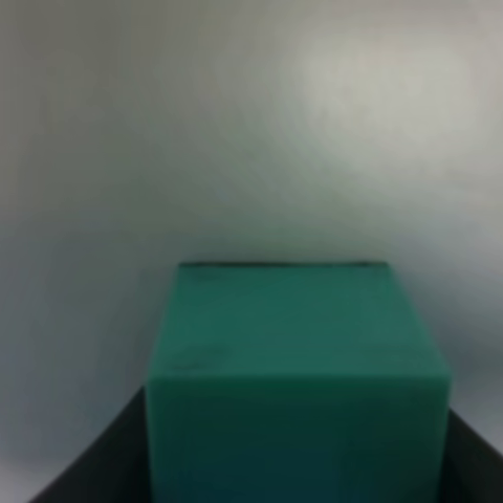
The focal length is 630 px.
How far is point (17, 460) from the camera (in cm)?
13.3
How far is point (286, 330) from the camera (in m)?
0.10
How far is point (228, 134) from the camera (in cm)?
11.2
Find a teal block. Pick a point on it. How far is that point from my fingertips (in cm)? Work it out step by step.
Where the fingertips would meet: at (288, 410), depth ~ 12.4 cm
Teal block: at (297, 389), depth ~ 8.7 cm
Forward = object depth - fingertip depth = 8.7 - 12.4 = -3.7 cm
Right of the fingertips ~ 0.0 cm
Down from the fingertips ~ -1.2 cm
Distance = sqrt(forward**2 + right**2 + down**2) = sqrt((-3.7)**2 + 0.0**2 + (-1.2)**2) = 3.9 cm
